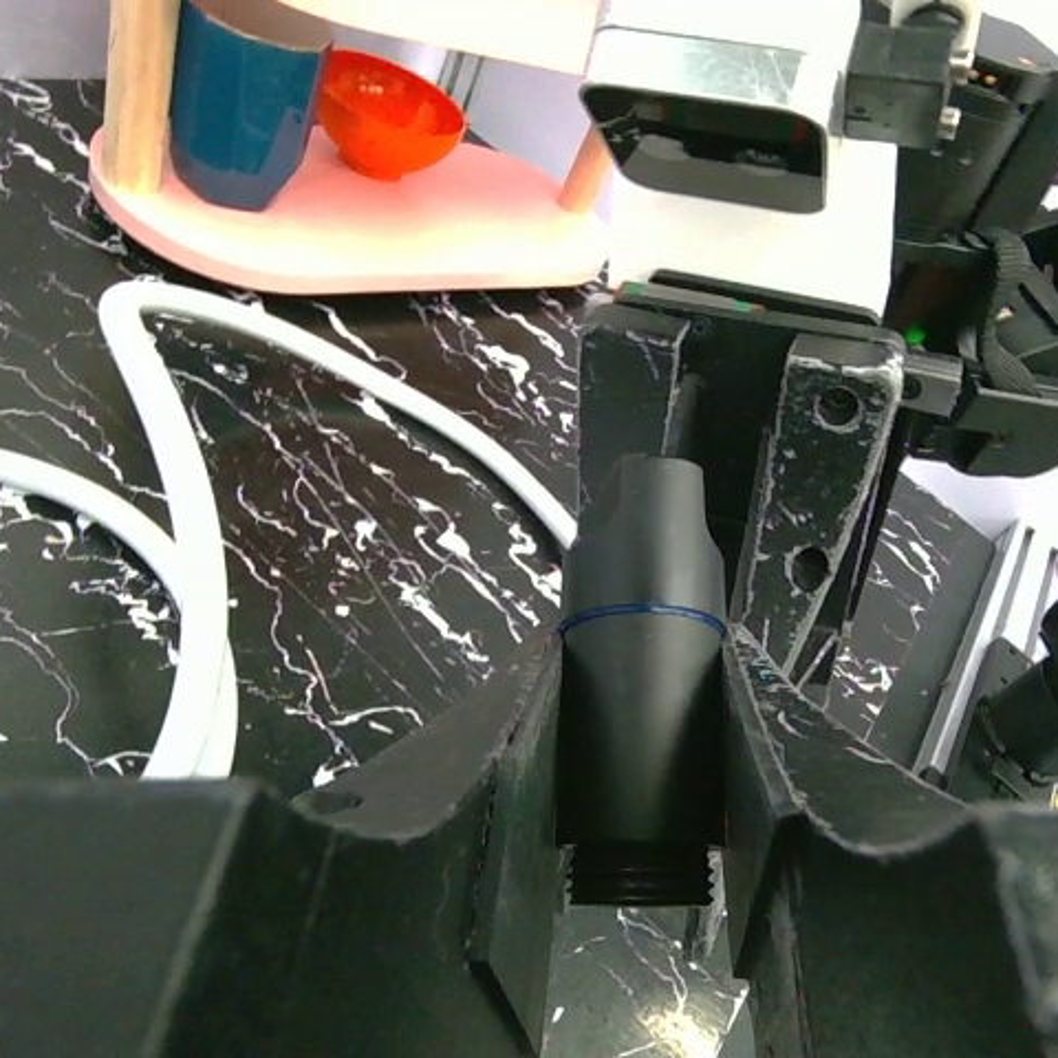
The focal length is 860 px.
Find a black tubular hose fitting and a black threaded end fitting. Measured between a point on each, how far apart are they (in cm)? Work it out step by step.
Black tubular hose fitting: pixel (640, 803), depth ≈ 11.2 cm
Black threaded end fitting: pixel (620, 876), depth ≈ 11.2 cm
Gap across the image ≈ 1.0 cm
Depth gap = 11.2 − 11.2 = 0.0 cm
Total distance = √(gap across the image² + depth gap²) = √(1.0² + 0.0²) = 1.0 cm
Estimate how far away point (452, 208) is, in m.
0.666
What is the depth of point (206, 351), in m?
0.485
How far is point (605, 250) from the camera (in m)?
0.738
